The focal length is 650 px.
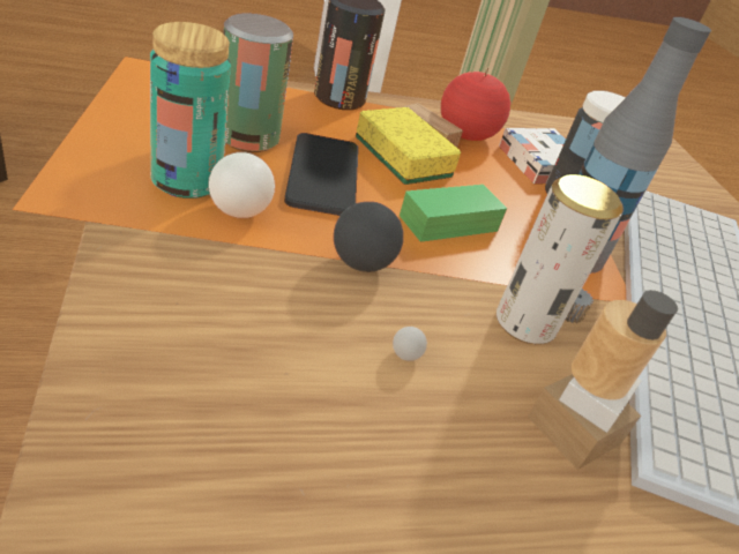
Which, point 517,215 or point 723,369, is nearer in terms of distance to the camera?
point 723,369

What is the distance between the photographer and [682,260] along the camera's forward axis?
2.153ft

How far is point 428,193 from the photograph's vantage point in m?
0.631

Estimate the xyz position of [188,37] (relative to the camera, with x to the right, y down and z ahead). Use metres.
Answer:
(-0.144, -0.191, 0.520)

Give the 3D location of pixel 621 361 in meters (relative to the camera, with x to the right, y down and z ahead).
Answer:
(0.157, 0.053, 0.407)

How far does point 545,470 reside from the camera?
1.441 feet

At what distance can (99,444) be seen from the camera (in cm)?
38.6

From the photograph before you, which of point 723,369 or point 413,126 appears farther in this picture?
point 413,126

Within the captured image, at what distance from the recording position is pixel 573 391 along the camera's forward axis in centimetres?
43.5

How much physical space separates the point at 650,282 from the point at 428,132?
0.282 metres

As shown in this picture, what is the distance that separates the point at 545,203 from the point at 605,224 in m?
0.046

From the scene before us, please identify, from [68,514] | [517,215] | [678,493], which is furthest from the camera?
[517,215]

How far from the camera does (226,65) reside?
0.537m

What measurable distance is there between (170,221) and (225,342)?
15.0cm

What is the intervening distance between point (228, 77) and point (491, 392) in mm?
331

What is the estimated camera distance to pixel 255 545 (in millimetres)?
359

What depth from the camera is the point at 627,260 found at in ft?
2.145
